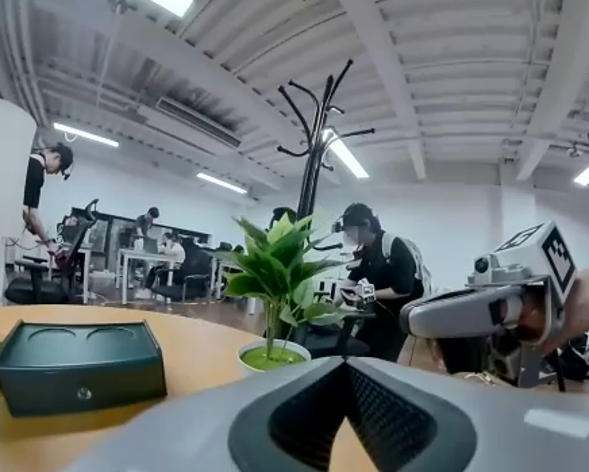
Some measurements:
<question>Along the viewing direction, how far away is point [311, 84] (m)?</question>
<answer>2.27</answer>
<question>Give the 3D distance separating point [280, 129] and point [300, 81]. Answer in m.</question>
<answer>0.83</answer>
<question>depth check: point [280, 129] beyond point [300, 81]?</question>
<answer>yep</answer>
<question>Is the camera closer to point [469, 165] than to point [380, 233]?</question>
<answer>nope</answer>
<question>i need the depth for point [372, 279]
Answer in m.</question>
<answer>1.15</answer>
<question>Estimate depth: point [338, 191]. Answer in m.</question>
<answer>4.41</answer>
